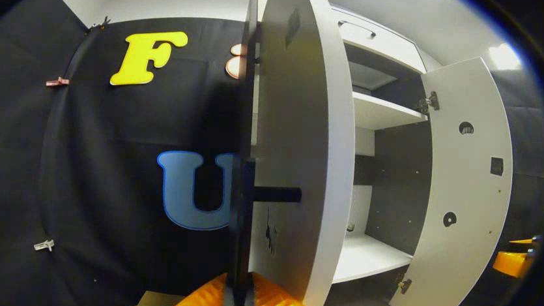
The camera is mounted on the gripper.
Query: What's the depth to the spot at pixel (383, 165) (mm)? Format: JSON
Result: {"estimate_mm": 638}
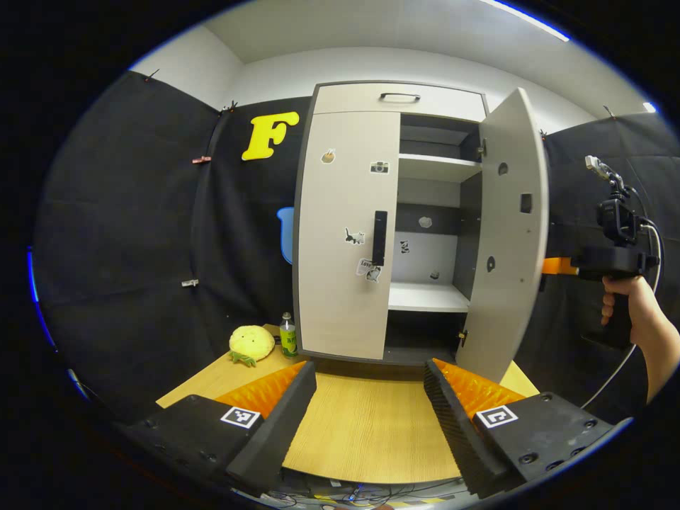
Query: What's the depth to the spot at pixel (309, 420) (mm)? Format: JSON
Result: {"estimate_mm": 458}
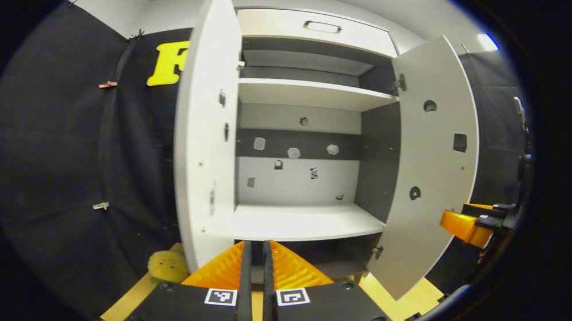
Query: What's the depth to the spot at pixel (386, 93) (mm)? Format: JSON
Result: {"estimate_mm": 491}
